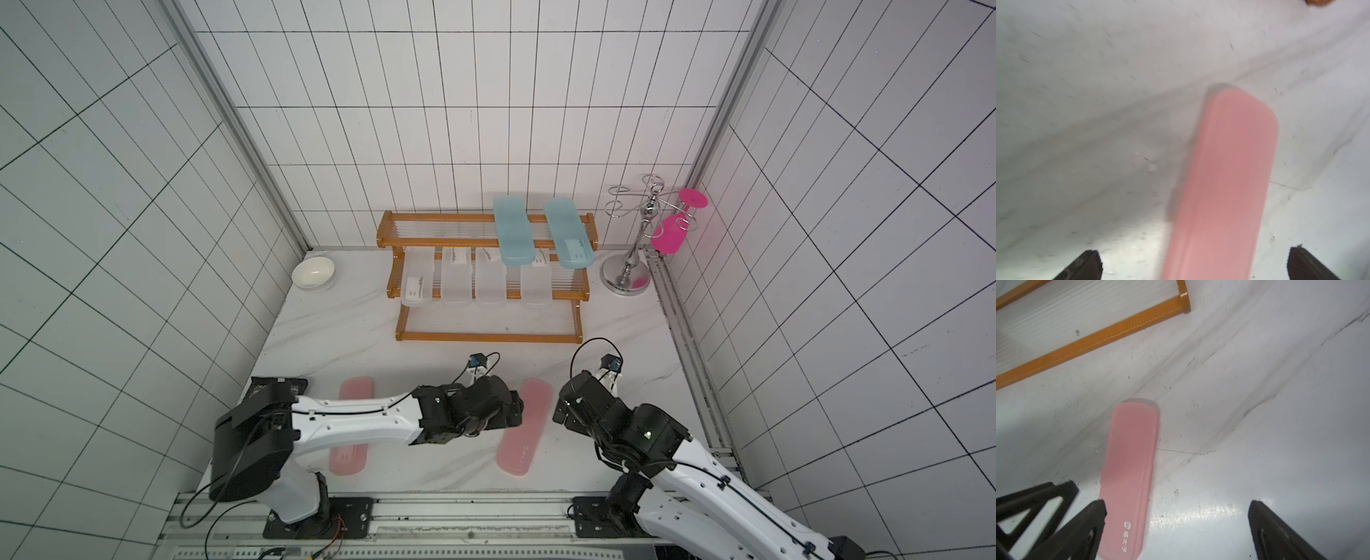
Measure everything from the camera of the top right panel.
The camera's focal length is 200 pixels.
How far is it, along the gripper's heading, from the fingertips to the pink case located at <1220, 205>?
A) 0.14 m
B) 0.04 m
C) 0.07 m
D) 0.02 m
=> C
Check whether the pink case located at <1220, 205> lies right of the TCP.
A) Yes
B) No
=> A
